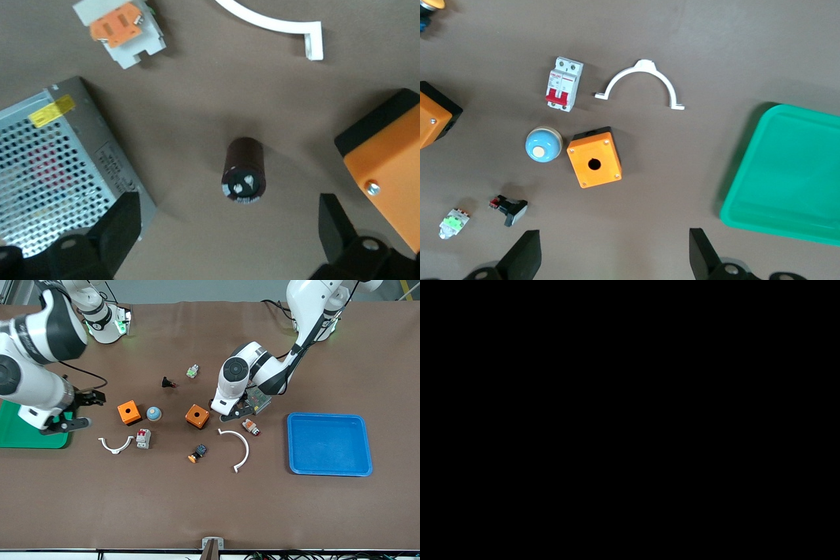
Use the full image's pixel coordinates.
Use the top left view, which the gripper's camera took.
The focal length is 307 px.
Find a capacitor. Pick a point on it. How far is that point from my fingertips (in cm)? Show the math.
Where the fingertips would meet: at (229, 210), depth ~ 16.4 cm
Capacitor: at (244, 170), depth ~ 19.9 cm
Forward = object depth - fingertip depth = 19.9 - 16.4 = 3.5 cm
Right of the fingertips ~ 0.7 cm
Down from the fingertips ~ -1.3 cm
Total distance = sqrt(forward**2 + right**2 + down**2) = sqrt(3.5**2 + 0.7**2 + (-1.3)**2) = 3.8 cm
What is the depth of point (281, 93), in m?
0.234
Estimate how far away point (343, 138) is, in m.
0.234
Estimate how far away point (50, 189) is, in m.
0.215
